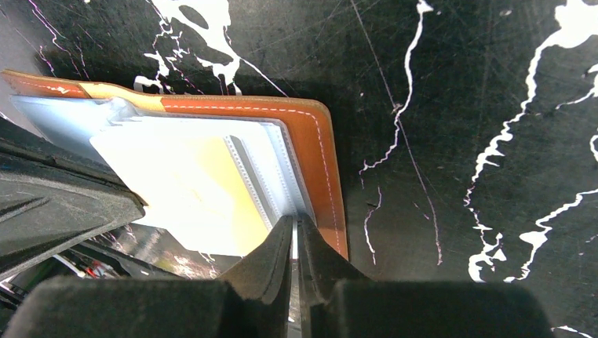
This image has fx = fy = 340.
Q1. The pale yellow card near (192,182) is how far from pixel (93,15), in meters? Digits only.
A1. 0.068

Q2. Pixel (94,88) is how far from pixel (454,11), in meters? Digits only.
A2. 0.126

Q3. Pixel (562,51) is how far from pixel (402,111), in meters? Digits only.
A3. 0.037

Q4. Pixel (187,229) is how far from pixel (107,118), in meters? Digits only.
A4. 0.066

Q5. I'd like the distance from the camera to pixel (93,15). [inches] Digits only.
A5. 4.6

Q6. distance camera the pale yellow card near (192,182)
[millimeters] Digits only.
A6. 138

